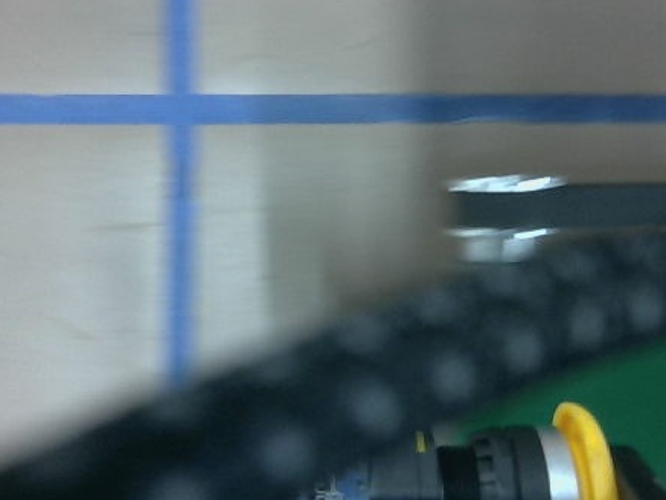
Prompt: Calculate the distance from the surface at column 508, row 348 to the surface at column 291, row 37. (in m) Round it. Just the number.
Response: 0.13

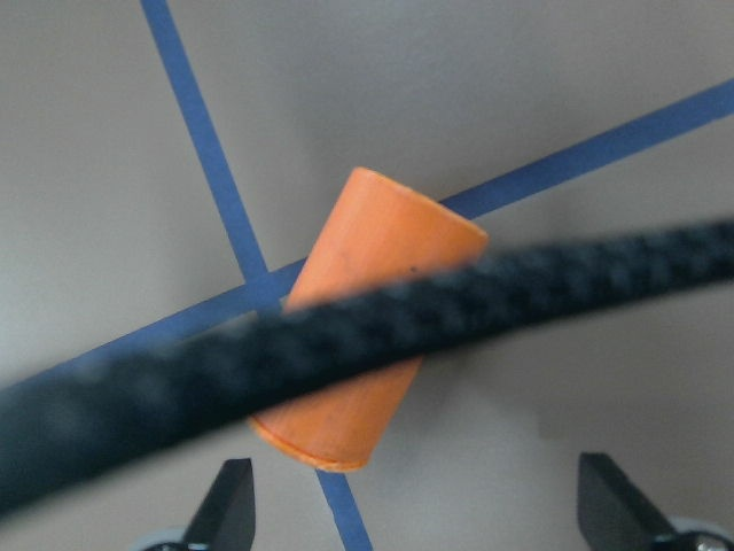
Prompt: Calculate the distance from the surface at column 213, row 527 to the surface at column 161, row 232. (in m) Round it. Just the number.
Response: 0.13

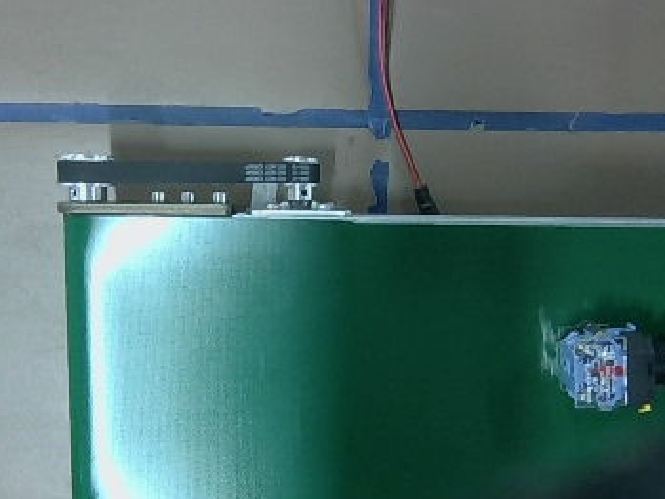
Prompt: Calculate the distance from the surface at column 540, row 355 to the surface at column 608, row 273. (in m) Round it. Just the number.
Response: 0.05

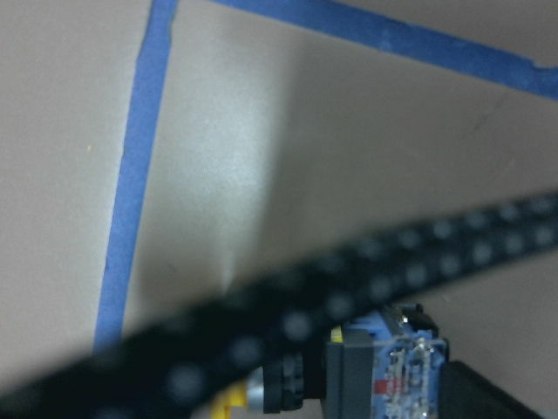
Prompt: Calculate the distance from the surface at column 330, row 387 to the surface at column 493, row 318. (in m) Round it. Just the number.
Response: 0.07

